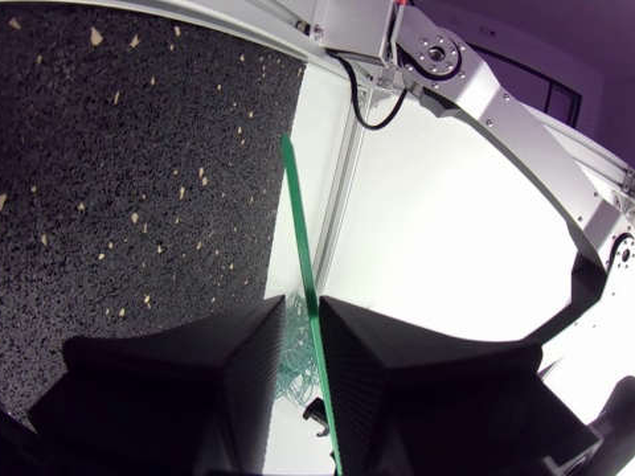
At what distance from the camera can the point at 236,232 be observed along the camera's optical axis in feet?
0.850

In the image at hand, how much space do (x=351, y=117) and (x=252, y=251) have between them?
1.397 ft

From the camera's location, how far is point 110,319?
133mm

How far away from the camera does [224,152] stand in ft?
0.643

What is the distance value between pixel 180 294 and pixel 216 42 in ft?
0.559

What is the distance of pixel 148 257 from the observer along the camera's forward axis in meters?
0.155

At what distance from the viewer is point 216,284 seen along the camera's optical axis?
0.829ft

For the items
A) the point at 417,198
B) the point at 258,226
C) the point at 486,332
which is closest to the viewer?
the point at 258,226

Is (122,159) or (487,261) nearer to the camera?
(122,159)

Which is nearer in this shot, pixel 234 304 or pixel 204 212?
pixel 204 212

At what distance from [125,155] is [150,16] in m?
0.066

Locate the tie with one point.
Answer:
[300,238]

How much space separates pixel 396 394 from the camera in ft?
0.128

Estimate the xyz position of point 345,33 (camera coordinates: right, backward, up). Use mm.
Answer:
(25, -204, 166)

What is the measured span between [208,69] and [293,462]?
28.39 inches

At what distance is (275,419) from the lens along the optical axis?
0.631m

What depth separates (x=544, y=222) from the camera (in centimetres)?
58.7

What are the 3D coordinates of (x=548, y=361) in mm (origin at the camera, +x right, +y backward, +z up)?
(714, -667, -391)
